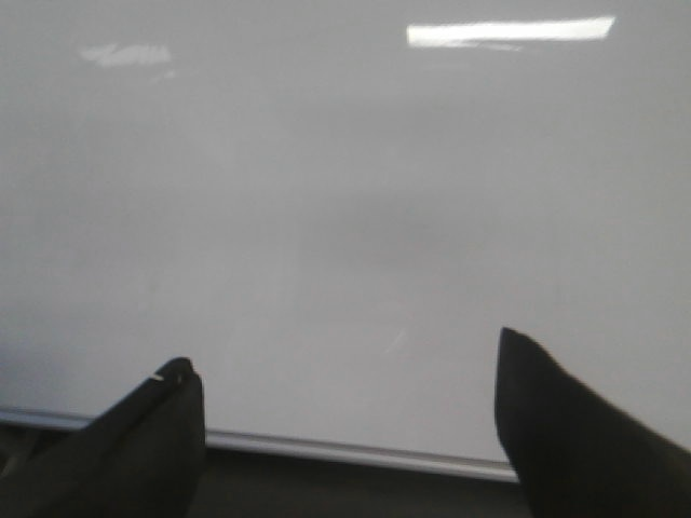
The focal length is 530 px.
The gripper's remaining advance to be level with the whiteboard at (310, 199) is twenty-eight centimetres.
Relative to the gripper, the whiteboard is on the left.
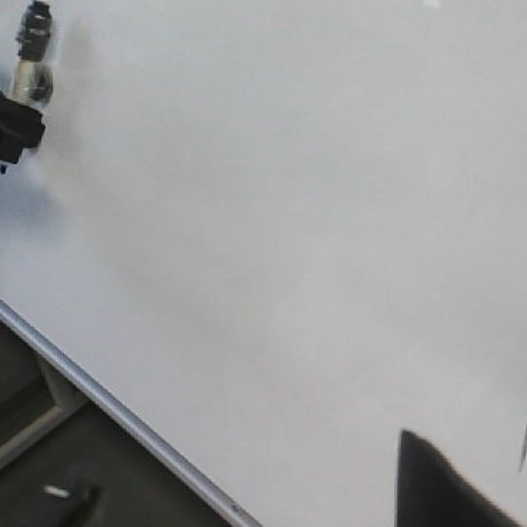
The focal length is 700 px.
The gripper's remaining advance to be level with the whiteboard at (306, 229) is thirty-three centimetres.
Relative to the gripper, the whiteboard is on the right.
